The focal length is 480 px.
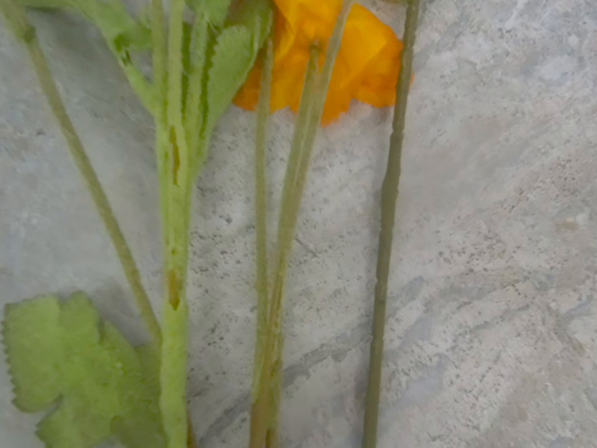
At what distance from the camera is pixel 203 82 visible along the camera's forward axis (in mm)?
160

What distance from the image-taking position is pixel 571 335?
16.8cm

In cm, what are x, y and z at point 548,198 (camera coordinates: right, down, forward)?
(10.3, -0.9, 19.1)

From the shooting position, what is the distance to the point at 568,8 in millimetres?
237

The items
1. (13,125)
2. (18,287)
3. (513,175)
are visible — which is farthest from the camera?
(513,175)

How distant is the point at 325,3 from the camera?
181 mm

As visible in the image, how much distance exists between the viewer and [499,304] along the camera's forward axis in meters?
0.17

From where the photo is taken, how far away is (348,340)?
6.10 inches

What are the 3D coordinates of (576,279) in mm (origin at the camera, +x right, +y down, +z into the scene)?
(109, 21, 178)

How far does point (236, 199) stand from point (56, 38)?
0.08 m

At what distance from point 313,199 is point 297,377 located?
0.199 feet

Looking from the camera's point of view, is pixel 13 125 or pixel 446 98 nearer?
pixel 13 125

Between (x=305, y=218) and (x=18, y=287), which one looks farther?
(x=305, y=218)

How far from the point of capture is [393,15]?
0.709 ft

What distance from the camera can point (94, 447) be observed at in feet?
0.43

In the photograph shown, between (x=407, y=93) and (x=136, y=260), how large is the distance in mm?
117

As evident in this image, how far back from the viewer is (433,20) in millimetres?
219

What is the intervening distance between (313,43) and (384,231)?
6.8 centimetres

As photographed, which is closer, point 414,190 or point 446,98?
point 414,190

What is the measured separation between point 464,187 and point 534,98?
0.06 m

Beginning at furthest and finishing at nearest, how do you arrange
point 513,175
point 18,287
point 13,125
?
point 513,175
point 13,125
point 18,287

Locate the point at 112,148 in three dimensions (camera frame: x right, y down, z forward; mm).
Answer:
(-62, -22, 172)

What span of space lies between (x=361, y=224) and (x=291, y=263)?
3.0cm
